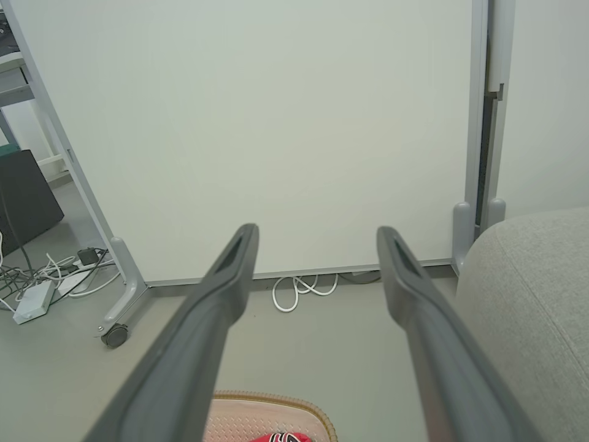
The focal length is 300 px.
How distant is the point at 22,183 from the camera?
1.754 meters

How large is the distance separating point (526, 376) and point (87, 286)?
136.5cm

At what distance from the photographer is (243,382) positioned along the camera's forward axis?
2.182 ft

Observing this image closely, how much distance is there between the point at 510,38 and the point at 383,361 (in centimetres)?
70.1

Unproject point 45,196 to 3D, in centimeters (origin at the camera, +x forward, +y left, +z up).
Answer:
(190.0, 150.5, 15.1)

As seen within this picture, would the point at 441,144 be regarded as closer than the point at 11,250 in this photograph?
Yes

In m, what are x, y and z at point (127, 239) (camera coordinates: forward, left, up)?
(0.913, 0.486, -0.053)

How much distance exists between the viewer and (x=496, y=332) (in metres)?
0.328

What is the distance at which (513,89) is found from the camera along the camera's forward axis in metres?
0.564

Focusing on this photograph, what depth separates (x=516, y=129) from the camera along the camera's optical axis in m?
0.596

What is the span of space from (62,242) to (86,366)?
1.125 metres

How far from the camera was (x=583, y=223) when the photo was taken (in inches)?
13.52

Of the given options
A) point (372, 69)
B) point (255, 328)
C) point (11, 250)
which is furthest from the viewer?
point (11, 250)

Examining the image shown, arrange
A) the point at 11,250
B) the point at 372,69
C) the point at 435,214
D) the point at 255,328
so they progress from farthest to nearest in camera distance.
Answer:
1. the point at 11,250
2. the point at 255,328
3. the point at 435,214
4. the point at 372,69

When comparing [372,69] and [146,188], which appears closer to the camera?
[372,69]

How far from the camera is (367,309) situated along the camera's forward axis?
779mm

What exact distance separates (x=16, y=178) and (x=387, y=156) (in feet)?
6.646

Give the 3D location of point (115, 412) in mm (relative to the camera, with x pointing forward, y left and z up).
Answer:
(56, 32, -35)

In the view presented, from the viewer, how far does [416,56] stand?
57.2 centimetres

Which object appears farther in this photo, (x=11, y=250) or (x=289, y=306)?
(x=11, y=250)

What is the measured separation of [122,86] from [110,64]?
1.94 inches

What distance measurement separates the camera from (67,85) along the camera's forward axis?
727mm

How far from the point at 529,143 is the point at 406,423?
624 mm
